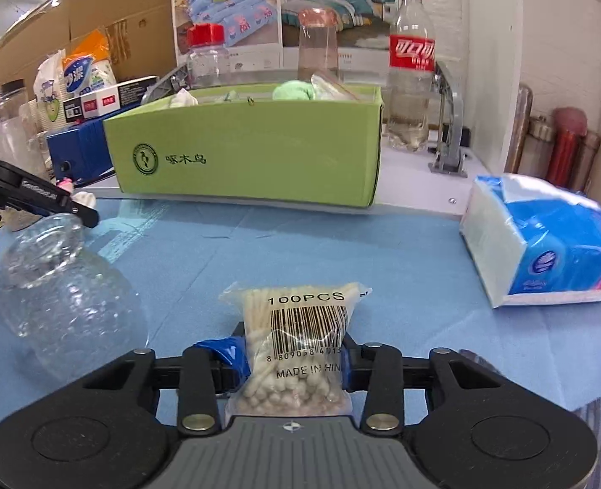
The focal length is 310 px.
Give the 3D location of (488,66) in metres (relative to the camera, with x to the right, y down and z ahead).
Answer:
(0.264, -0.252, 0.330)

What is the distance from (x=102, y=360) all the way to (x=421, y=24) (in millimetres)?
456

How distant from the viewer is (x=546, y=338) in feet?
0.51

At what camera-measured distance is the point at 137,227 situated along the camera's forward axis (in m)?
0.28

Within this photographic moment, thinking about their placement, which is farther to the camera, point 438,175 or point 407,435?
point 438,175

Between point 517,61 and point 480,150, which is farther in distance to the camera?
point 480,150

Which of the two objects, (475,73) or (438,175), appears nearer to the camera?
(438,175)

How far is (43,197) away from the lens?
0.18 metres

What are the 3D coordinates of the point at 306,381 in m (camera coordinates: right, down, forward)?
(0.003, 0.056, 0.119)

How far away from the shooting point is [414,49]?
31.4 cm

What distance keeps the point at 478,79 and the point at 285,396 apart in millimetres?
496

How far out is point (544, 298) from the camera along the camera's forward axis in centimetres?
16.8

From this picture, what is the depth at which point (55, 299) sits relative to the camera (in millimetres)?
116

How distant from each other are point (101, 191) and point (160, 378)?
355mm

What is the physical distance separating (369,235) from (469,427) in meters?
0.21

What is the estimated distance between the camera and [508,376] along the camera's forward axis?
139 millimetres

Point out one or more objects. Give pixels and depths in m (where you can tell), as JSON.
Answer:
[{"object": "tissue pack", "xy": [543, 243], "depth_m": 0.147}, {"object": "green box", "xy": [248, 147], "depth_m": 0.252}, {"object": "glass vase", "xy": [64, 298]}]

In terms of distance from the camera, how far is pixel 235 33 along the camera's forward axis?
45.3 cm
